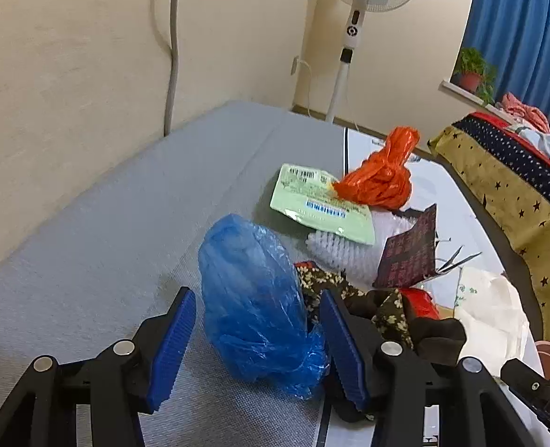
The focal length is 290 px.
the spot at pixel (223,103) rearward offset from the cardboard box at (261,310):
Not in this picture.
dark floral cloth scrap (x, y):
(357,297)
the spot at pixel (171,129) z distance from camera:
14.0 in.
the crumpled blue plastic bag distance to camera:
4.9 in.
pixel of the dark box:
No dark box in view.
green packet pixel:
(320,202)
